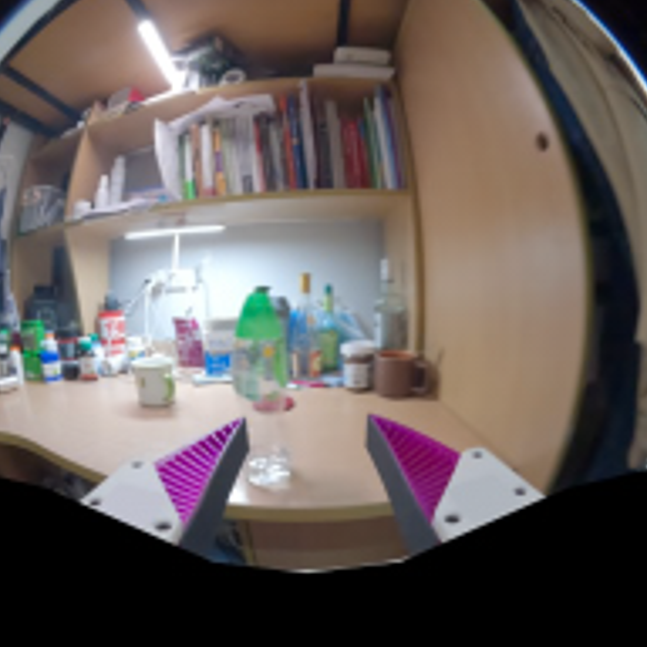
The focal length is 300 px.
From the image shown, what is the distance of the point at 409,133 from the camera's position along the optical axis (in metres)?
0.61

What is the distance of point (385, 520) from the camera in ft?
1.46

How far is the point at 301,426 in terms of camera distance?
0.49 metres

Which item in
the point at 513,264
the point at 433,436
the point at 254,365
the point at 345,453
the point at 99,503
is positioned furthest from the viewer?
the point at 433,436

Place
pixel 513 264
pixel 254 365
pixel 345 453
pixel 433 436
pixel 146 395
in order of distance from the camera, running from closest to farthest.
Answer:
pixel 254 365, pixel 513 264, pixel 345 453, pixel 433 436, pixel 146 395

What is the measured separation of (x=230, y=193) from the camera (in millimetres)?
656

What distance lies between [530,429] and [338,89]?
881 millimetres

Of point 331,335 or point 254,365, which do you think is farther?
point 331,335

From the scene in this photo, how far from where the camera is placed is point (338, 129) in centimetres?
63.5

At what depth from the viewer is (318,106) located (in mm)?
620

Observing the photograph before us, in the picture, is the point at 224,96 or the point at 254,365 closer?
the point at 254,365

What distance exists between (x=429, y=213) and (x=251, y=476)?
1.989ft

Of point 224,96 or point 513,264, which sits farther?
point 224,96

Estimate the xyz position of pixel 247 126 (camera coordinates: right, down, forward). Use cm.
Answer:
(-19.7, -52.5, 64.1)

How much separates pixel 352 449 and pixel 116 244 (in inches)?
45.38

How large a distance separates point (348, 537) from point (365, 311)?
2.477 ft

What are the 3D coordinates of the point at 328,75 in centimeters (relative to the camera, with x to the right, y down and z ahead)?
(2.5, -64.9, 57.1)

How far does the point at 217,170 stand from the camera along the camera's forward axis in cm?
64.0

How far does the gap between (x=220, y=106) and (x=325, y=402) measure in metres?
0.77

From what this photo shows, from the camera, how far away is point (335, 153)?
2.089ft

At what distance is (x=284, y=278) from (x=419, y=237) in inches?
20.29

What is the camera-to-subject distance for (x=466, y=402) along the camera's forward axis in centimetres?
46.6

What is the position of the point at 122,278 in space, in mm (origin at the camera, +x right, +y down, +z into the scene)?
(-798, -171, 970)
